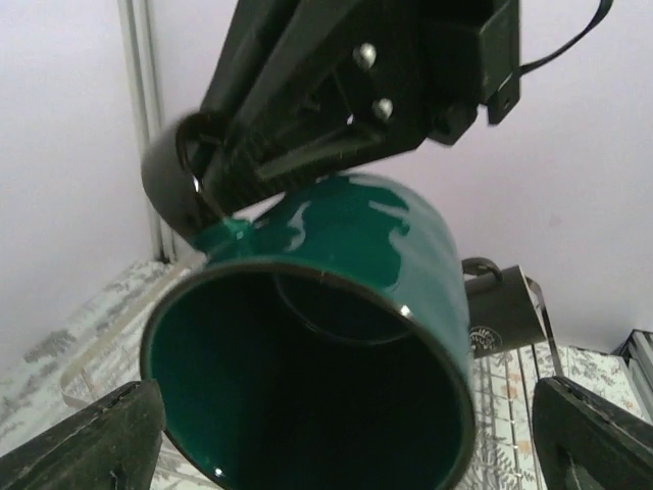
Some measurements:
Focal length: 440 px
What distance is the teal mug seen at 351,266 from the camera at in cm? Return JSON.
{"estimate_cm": 9.6}

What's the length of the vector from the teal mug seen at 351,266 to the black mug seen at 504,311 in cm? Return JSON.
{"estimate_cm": 38.0}

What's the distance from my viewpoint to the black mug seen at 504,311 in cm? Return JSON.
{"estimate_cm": 43.0}

